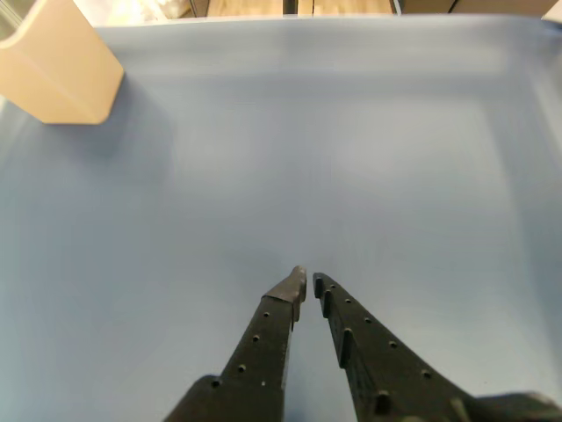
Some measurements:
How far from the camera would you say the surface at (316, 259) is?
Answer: 18.1 centimetres
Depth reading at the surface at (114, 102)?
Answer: 24.6 centimetres
